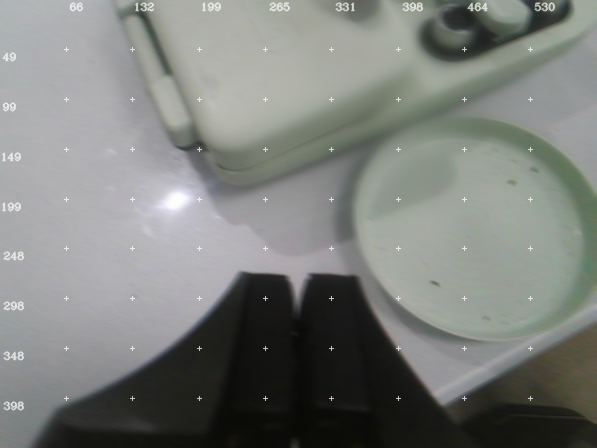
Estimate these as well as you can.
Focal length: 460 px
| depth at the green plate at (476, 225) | 36.6 cm |
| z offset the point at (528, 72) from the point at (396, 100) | 7.7 cm |
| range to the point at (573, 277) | 34.3 cm |
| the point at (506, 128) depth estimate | 38.5 cm |
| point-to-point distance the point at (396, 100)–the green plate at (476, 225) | 11.7 cm |
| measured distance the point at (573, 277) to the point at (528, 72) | 19.8 cm |
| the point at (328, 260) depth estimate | 36.6 cm |
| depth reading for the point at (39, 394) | 33.3 cm |
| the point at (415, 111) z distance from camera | 36.8 cm |
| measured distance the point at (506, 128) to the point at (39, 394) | 41.6 cm |
